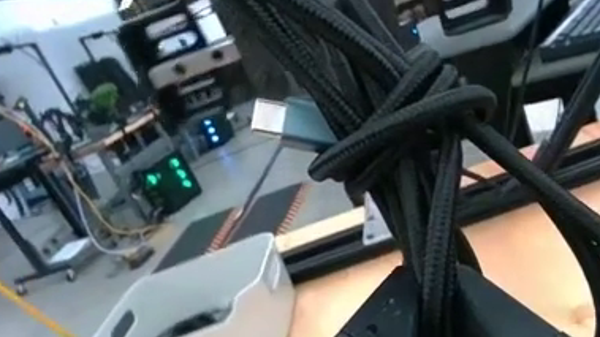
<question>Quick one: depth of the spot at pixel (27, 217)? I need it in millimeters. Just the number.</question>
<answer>4788</answer>
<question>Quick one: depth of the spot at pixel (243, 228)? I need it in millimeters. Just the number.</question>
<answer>3592</answer>
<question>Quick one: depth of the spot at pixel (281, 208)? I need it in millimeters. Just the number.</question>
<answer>3634</answer>
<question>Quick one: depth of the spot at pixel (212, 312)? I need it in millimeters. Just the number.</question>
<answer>647</answer>
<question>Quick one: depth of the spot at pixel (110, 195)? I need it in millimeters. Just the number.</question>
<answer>4816</answer>
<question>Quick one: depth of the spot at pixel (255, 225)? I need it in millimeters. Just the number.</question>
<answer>3542</answer>
